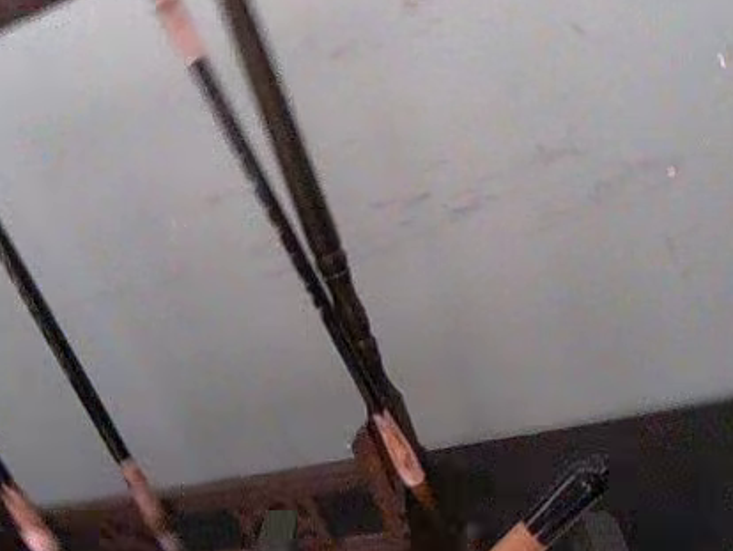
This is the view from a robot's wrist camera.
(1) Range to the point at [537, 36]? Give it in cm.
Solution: Close to 38.1 centimeters.
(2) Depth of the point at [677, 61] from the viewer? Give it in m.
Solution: Looks like 0.368 meters.
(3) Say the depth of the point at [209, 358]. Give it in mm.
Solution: It's 527 millimeters away.
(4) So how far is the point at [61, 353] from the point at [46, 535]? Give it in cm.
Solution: Straight line: 12.7 centimeters.
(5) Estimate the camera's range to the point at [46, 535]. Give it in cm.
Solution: Depth: 38.4 centimeters.
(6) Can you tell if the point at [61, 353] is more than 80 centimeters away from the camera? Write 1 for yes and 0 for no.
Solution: 0
